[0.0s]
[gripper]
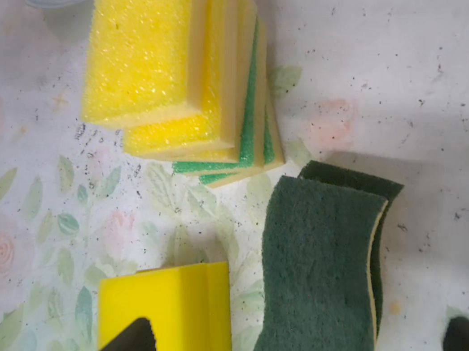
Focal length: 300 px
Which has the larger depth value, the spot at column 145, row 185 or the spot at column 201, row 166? The spot at column 145, row 185.
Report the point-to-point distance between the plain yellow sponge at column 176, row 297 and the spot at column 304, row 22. Approx. 22.4 centimetres.
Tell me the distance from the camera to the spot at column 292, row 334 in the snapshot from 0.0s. Approx. 16.9 centimetres.
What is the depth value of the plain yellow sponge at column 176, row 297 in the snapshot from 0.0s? Approx. 20.8 centimetres.
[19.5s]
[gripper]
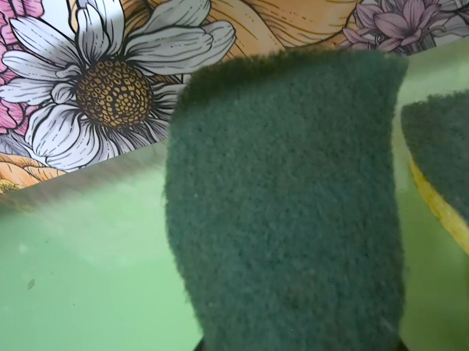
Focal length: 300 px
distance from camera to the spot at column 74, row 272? Approx. 20.6 centimetres.
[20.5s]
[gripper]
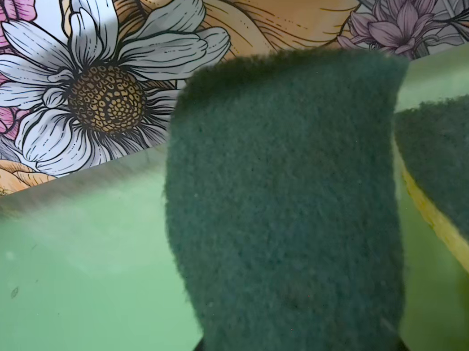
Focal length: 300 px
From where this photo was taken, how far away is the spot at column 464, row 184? Approx. 8.9 centimetres.
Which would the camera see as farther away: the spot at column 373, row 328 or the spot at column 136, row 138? The spot at column 136, row 138.
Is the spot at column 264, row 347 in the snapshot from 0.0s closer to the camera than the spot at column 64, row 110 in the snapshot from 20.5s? Yes.
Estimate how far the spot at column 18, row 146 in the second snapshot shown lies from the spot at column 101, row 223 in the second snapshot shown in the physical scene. Approx. 34.0 centimetres.
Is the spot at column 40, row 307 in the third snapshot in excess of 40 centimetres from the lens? No.
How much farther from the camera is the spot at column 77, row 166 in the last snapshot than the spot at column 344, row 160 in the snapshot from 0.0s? 26.5 centimetres.
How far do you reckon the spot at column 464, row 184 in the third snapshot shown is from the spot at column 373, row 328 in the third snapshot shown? Approx. 6.3 centimetres.
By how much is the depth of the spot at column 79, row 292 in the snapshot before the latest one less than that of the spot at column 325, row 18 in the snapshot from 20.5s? 8.5 centimetres.
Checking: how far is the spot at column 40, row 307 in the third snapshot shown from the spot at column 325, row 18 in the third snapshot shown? Approx. 29.6 centimetres.
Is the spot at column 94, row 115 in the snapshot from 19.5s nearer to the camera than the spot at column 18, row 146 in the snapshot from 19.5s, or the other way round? The spot at column 94, row 115 in the snapshot from 19.5s.
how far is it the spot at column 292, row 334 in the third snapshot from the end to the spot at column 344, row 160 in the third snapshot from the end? Approx. 11.6 centimetres.
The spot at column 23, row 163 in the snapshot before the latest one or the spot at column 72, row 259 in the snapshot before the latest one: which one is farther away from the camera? The spot at column 23, row 163 in the snapshot before the latest one.
